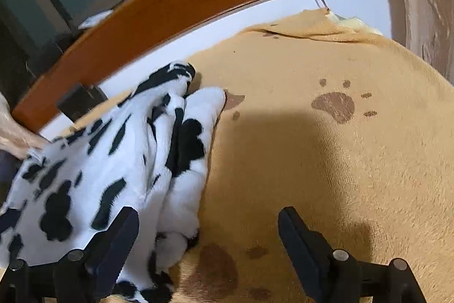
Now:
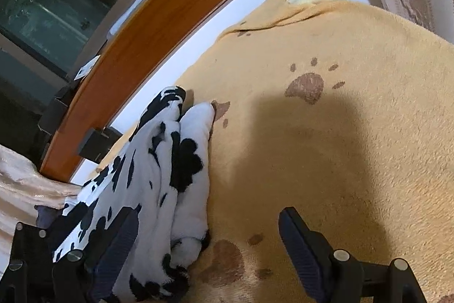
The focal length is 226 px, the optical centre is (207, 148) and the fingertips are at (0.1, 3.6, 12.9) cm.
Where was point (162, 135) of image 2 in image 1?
[164, 107]
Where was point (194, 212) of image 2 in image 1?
[187, 203]
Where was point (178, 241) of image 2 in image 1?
[162, 234]
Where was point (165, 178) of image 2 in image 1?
[161, 157]
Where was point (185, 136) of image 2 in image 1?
[190, 116]
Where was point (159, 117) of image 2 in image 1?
[164, 88]
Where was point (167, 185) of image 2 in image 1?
[162, 165]
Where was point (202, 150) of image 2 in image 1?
[206, 136]
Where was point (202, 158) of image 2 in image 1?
[205, 145]
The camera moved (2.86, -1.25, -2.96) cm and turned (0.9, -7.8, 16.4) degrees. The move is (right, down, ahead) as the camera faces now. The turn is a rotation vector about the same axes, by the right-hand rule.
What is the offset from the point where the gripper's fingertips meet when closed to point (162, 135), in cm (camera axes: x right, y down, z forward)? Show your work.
Same point in image 1: (164, 107)
Lens distortion: small
Corrected for the turn = (164, 107) rotated by (-0.9, 7.8, -16.4) degrees = (186, 121)
Shift in x = 186 - 162 = 24 px
Pixels from centre = 186 - 207 = -21 px
Depth = (focal length · move right - pixels from centre · move ahead) / shift = (226 · 2.86 - (-21) · (-2.96)) / 24 = (646.36 - 62.16) / 24 = 584.2 / 24 = 24.3 cm
Right of the camera = (x - centre x) · depth / focal length = (162 - 207) · 24.3 / 226 = -4.8 cm
Down from the camera = (y - centre y) · depth / focal length = (135 - 148) · 24.3 / 226 = -1.4 cm
From the fingertips = (right, down, depth) - fingertips = (-4.8, -1.4, 24.3) - (0.1, 3.6, 12.9) = (-4.9, -5.0, 11.4) cm
Is that point where the fingertips would close? no
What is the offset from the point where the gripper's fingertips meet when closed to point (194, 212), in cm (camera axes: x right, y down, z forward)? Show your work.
Same point in image 1: (187, 203)
Lens distortion: small
Corrected for the turn = (187, 203) rotated by (-0.9, 7.8, -16.4) degrees = (234, 206)
Shift in x = 234 - 194 = 40 px
Pixels from centre = 234 - 207 = 27 px
Depth = (focal length · move right - pixels from centre · move ahead) / shift = (226 · 2.86 - 27 · (-2.96)) / 40 = (646.36 - (-79.92)) / 40 = 726.28 / 40 = 18.2 cm
Right of the camera = (x - centre x) · depth / focal length = (194 - 207) · 18.2 / 226 = -1.0 cm
Down from the camera = (y - centre y) · depth / focal length = (212 - 148) · 18.2 / 226 = 5.2 cm
From the fingertips = (right, down, depth) - fingertips = (-1.0, 5.2, 18.2) - (0.1, 3.6, 12.9) = (-1.1, 1.6, 5.3) cm
Is that point where the fingertips would close? no
